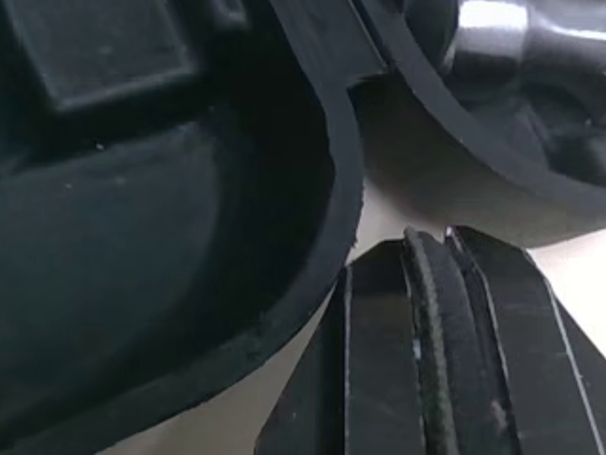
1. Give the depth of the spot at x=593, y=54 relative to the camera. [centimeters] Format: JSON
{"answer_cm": 11.1}
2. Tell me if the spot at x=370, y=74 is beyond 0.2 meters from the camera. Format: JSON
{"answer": false}
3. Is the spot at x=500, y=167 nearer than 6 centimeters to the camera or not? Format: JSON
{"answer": false}
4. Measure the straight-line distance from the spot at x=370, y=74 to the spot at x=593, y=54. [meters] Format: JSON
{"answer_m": 0.039}
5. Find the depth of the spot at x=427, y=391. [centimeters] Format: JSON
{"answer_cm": 6.5}
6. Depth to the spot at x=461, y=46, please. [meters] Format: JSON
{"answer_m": 0.104}
